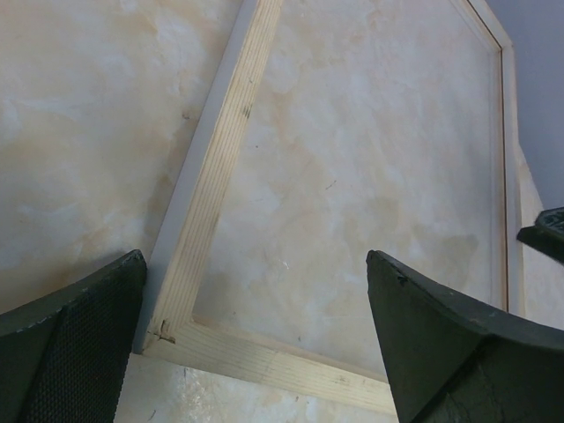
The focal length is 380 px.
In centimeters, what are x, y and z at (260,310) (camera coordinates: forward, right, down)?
(18.5, -1.1, 4.8)

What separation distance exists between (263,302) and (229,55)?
0.12m

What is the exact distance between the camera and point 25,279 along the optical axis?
12.3cm

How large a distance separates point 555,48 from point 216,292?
0.54m

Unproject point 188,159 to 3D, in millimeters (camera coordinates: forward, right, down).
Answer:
(170, -43, -24)

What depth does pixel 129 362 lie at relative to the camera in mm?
141

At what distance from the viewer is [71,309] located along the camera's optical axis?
0.09 metres

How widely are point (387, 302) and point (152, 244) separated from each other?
94mm

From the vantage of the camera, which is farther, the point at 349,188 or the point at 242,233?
the point at 349,188

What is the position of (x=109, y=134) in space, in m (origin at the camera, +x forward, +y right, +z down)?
(0.151, -0.071, -0.032)

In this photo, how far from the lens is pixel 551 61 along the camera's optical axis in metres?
0.49

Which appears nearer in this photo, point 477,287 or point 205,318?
point 205,318

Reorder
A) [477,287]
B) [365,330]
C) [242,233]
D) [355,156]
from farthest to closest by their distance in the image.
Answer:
[477,287]
[355,156]
[365,330]
[242,233]

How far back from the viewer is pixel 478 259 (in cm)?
35.6

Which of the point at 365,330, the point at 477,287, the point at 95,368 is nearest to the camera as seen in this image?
the point at 95,368

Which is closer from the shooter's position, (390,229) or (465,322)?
(465,322)

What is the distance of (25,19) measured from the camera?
0.14m

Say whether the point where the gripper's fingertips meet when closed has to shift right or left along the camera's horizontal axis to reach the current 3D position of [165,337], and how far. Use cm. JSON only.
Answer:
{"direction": "left", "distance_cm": 3.1}

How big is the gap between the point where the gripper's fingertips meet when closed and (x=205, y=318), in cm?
4.0

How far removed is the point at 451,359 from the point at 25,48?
0.559 ft

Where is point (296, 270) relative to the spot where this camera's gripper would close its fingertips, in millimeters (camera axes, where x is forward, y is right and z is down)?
(57, 18, 13)

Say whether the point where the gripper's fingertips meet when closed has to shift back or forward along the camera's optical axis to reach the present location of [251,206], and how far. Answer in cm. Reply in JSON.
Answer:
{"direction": "forward", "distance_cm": 4.4}

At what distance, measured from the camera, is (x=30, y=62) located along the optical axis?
0.14 m

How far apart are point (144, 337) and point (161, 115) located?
3.79 inches

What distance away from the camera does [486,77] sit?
0.46m

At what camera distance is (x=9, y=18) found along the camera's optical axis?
0.13m

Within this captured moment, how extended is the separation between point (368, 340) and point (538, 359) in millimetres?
181
